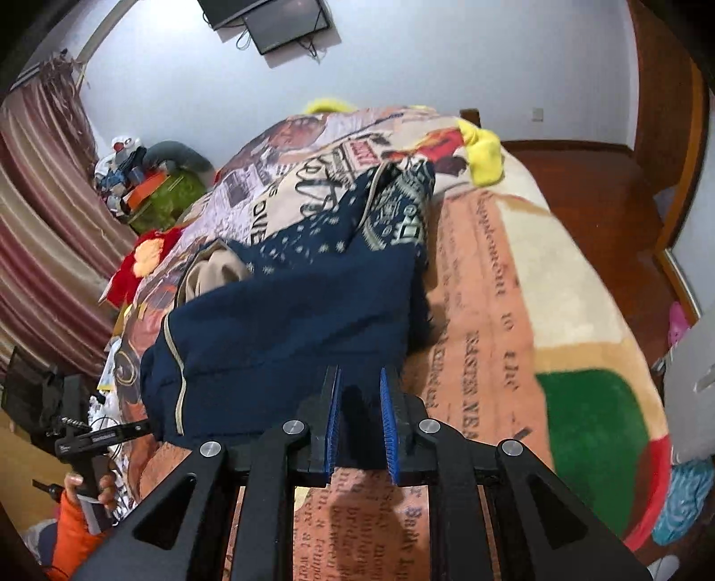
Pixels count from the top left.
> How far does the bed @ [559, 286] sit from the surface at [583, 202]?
128.7cm
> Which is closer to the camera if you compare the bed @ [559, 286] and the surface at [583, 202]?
The bed @ [559, 286]
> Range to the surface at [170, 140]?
131.7cm
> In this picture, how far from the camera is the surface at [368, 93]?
120.1cm
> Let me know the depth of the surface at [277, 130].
74.1cm
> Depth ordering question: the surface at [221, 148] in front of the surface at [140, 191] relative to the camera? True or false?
False
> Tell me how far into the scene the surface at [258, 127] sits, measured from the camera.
135.6cm
